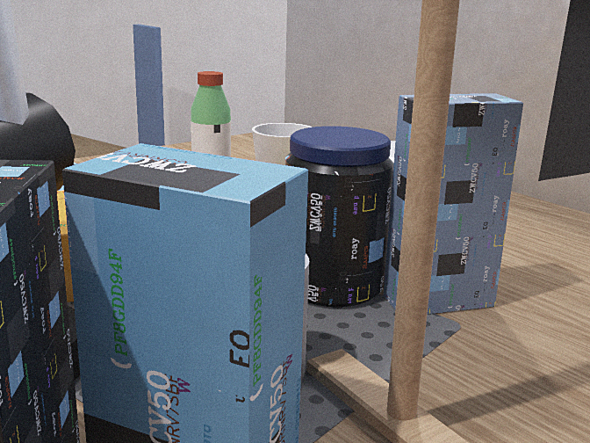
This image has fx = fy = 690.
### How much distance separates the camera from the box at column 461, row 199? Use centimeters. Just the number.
53.3

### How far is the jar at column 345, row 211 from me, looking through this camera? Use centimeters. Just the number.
53.5

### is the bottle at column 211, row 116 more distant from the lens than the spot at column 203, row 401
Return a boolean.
true

